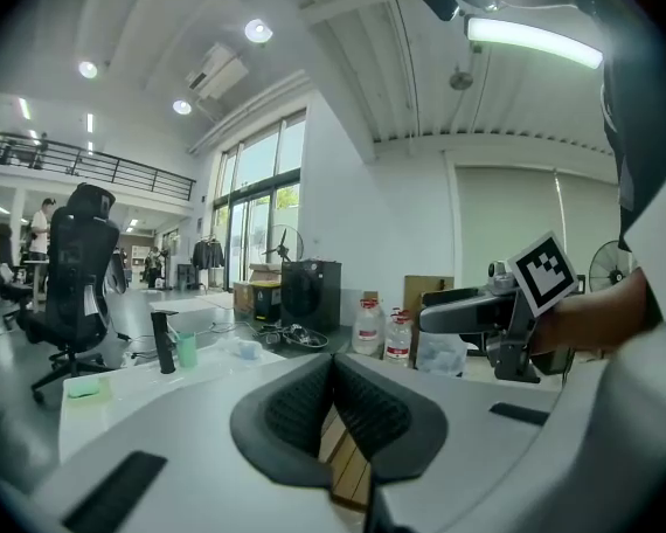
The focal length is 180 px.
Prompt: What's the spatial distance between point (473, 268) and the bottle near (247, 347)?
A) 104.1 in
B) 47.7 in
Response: A)

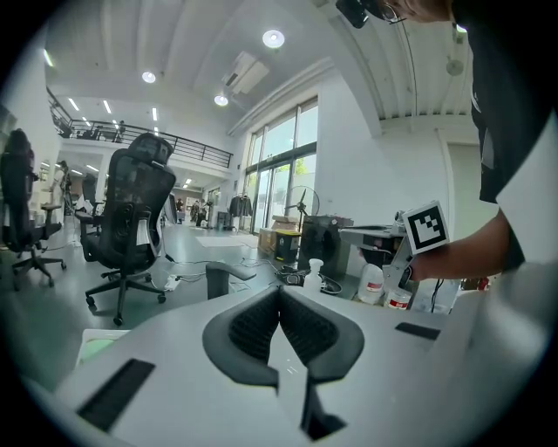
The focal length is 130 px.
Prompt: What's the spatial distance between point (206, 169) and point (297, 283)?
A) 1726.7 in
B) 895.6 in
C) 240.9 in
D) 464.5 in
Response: C)

